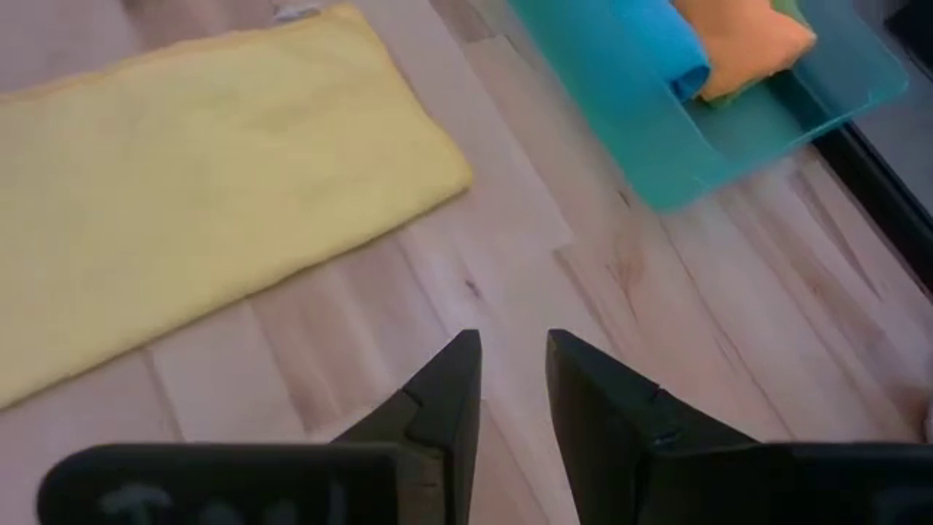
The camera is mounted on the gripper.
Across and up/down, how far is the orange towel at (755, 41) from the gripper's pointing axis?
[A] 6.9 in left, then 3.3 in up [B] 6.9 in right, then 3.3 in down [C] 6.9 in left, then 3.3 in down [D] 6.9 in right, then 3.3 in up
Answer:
D
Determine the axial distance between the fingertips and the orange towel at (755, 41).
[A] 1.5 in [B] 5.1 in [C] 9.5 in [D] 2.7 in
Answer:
C
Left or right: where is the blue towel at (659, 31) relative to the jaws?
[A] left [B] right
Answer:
B
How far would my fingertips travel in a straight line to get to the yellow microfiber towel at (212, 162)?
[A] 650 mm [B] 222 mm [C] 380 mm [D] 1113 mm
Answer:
B
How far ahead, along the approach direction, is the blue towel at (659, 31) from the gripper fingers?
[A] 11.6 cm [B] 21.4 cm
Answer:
B
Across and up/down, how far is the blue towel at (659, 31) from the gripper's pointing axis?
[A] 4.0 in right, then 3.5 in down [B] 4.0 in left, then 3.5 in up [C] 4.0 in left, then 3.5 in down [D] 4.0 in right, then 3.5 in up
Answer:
D
